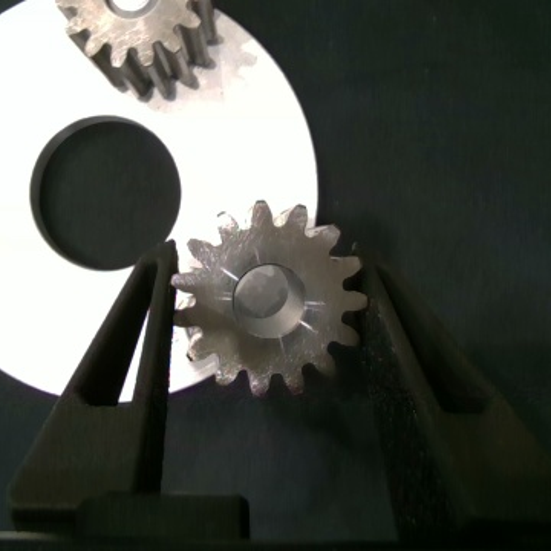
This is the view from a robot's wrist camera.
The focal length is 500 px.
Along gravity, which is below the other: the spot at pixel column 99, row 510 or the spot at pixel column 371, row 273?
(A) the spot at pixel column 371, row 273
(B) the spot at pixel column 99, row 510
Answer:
(A)
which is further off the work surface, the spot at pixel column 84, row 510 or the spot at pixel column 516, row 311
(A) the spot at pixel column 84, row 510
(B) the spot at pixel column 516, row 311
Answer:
(A)
